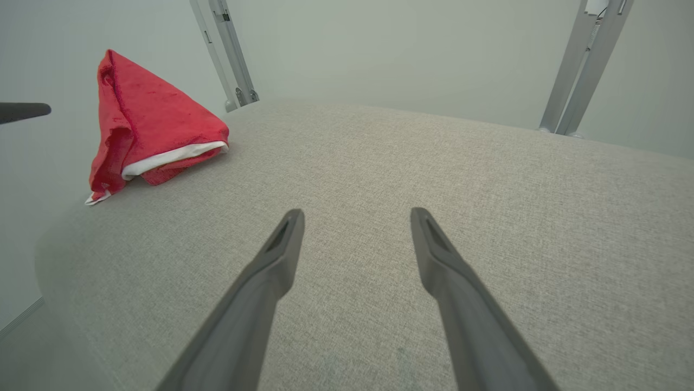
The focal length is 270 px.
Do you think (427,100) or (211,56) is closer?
(427,100)

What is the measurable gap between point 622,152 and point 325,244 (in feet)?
1.223

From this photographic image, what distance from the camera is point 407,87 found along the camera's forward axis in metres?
0.720

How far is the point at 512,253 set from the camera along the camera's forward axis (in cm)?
20.9

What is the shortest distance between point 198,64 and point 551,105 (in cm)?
97.9

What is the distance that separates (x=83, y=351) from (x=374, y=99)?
780 mm

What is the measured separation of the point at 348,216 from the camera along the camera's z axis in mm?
263

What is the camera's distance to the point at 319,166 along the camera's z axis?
0.333 metres

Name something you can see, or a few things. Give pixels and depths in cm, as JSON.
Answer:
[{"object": "garment", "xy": [147, 119], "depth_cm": 33.9}]

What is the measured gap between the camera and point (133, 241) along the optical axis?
0.291 metres

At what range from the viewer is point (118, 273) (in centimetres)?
26.7

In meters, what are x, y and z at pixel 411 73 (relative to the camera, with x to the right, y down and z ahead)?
(0.170, -0.315, 0.691)

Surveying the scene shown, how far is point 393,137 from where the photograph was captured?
371 millimetres

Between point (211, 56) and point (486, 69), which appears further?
point (211, 56)

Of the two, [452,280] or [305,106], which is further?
[305,106]

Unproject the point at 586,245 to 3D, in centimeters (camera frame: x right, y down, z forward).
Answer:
(19.1, 4.0, 20.6)

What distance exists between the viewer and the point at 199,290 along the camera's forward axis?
0.233m

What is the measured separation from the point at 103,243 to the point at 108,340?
127 millimetres
